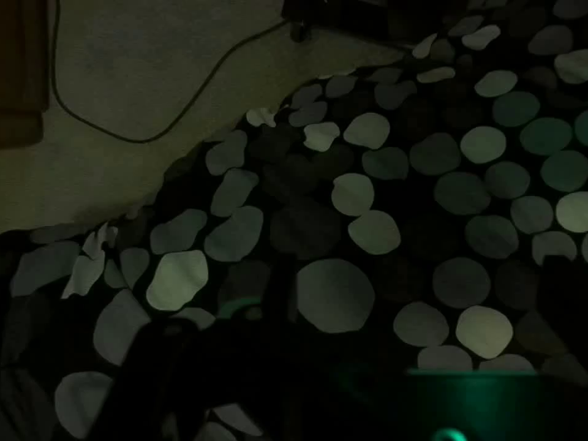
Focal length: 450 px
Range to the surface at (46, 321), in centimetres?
63.1cm

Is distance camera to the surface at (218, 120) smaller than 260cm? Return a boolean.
true

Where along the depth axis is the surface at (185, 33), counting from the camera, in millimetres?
1333mm

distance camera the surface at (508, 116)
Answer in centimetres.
44.8cm

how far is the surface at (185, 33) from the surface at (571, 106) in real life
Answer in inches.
45.8in

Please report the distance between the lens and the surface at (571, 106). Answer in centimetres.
42.6cm

